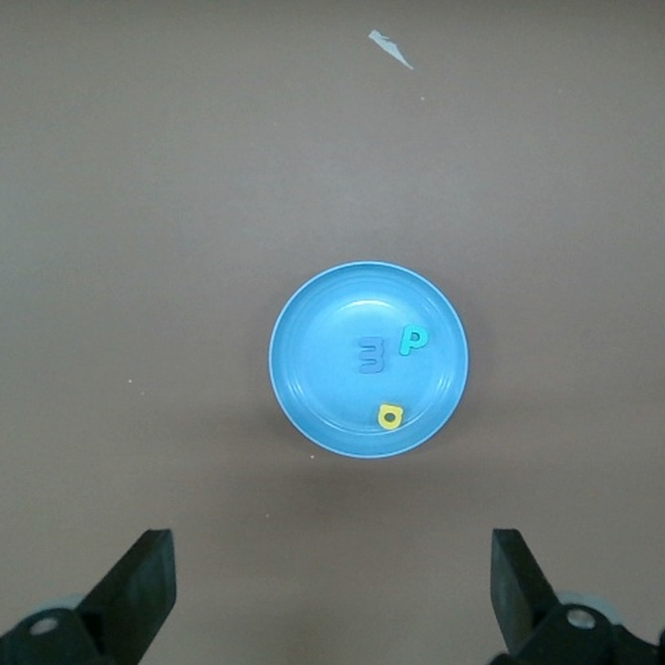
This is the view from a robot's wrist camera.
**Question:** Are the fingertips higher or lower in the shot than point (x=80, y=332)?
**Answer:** The fingertips are lower in the shot.

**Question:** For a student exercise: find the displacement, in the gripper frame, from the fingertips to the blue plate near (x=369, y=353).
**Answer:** The fingertips need to go 1.0 cm right, 1.3 cm up and 38.8 cm forward.

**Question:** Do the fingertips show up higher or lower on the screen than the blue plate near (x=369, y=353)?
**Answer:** In the photo, the fingertips appear lower than the blue plate near (x=369, y=353).

